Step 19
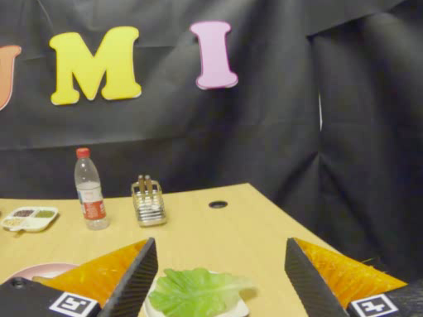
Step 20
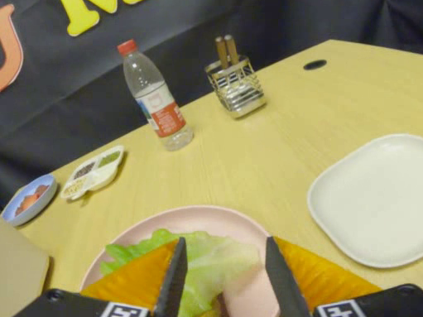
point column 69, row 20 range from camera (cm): 62.5
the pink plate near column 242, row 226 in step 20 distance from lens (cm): 22.8
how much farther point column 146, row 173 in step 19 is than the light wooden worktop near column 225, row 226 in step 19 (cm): 38.3
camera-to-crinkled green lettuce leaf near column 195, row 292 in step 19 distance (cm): 33.1
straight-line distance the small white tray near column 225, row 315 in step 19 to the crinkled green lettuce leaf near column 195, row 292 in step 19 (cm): 5.9
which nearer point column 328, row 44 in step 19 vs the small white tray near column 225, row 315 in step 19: small white tray near column 225, row 315 in step 19
